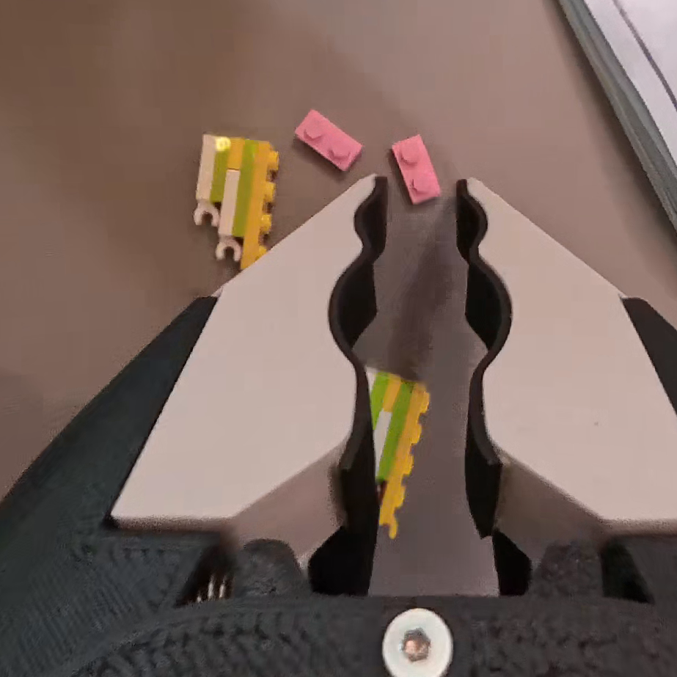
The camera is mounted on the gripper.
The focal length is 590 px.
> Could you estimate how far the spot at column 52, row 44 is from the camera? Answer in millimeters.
152
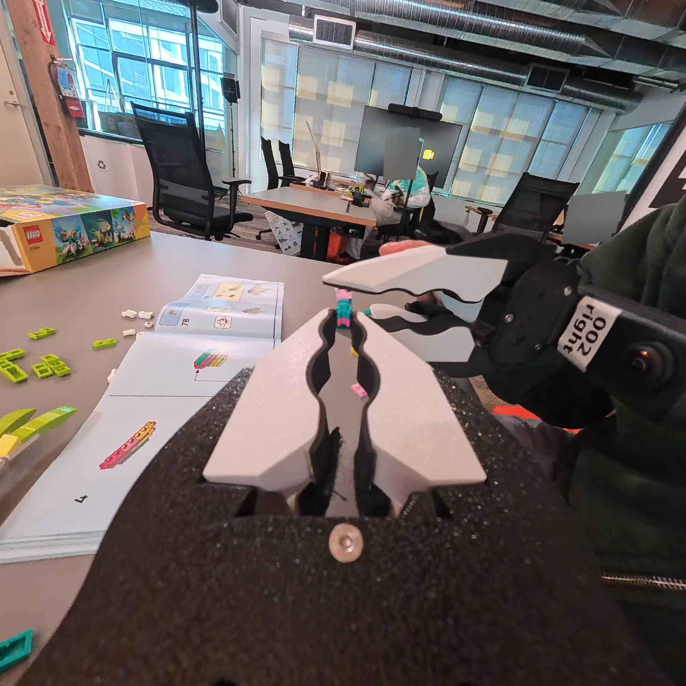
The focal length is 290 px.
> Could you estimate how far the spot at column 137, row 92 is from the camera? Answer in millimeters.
4515
